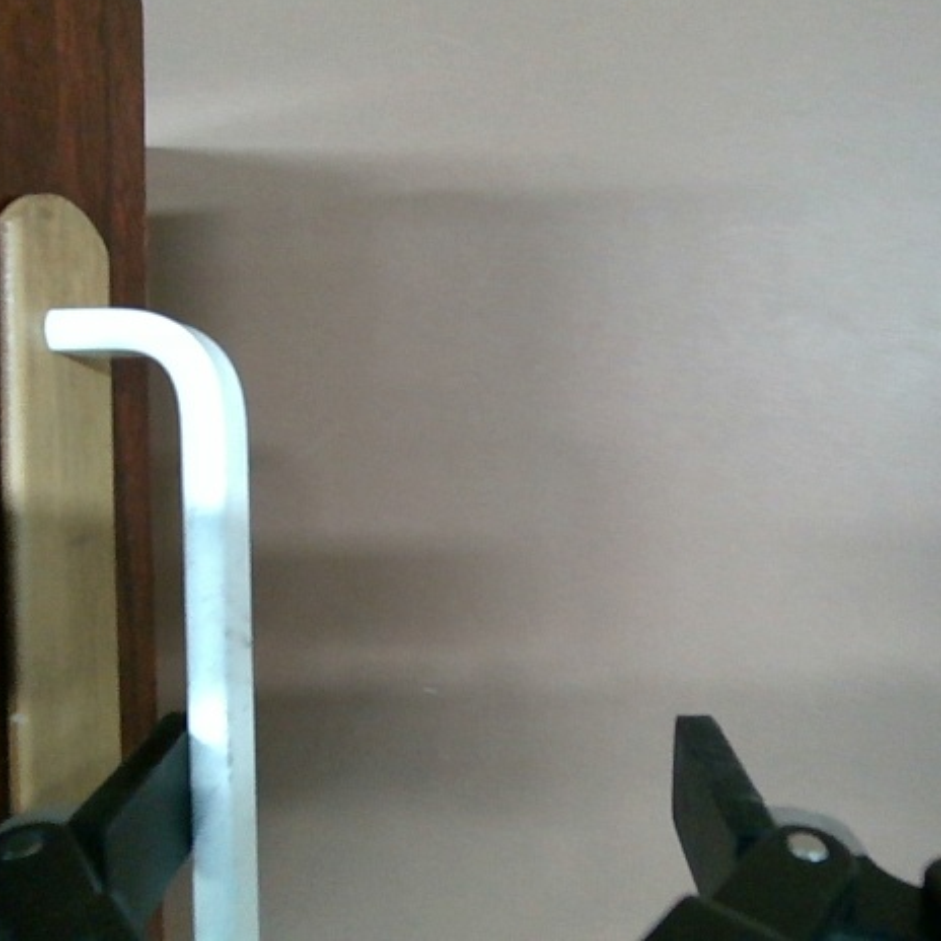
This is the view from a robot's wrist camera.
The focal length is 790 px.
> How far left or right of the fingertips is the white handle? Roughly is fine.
left 0.04m
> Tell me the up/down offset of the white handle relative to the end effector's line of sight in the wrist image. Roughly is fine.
up 0.08m
